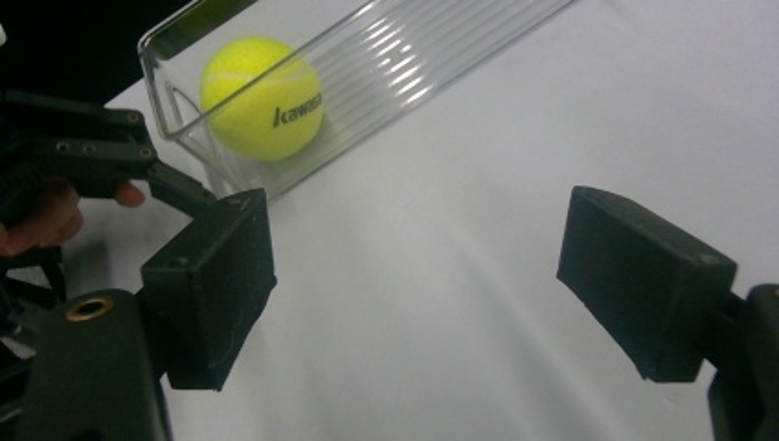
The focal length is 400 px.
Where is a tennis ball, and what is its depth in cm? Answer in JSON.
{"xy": [267, 124], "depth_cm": 20.9}
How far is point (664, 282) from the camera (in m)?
0.070
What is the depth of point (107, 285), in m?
0.255
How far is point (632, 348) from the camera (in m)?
0.079
